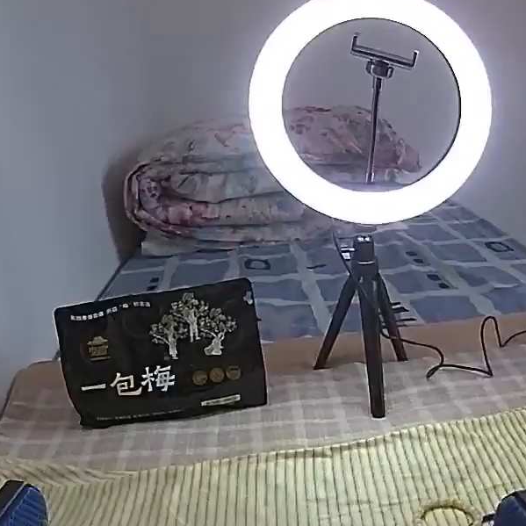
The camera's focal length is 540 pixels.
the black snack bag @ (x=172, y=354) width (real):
148 mm.
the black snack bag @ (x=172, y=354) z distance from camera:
624 mm.
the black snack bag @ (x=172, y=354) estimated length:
237 mm.
